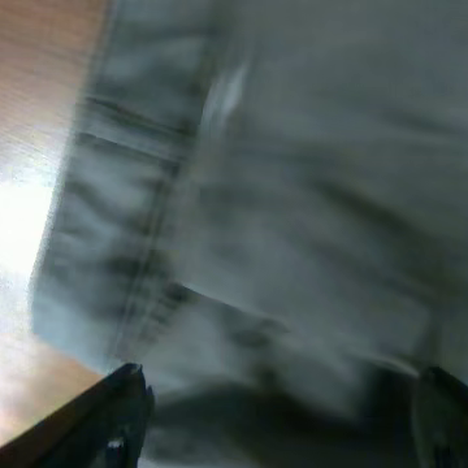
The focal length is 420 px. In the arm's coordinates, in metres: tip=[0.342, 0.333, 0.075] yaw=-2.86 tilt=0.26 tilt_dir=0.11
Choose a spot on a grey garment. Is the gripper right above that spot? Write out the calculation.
Grey garment: pixel (443, 173)
Spot straight below the gripper: (328, 256)
Gap right in the image ≈ 0.037 m
Gap up in the image ≈ 0.032 m
Image right, in the arm's axes = (cos(yaw), sin(yaw)) = (cos(-2.86), sin(-2.86)) = (-0.961, -0.278)
Image up, in the arm's axes = (-sin(yaw), cos(yaw)) = (0.278, -0.961)
Move = gap right * image right + gap up * image up = 0.037 * (-0.961, -0.278) + 0.032 * (0.278, -0.961) = (-0.027, -0.041) m
Goal = tip + move = (0.342, 0.333) + (-0.027, -0.041) = (0.315, 0.292) m
Distance to move = sqrt((-0.027)^2 + (-0.041)^2) = 0.049 m
Lined up (within 0.02 m)? 0.049 >= 0.02, so no
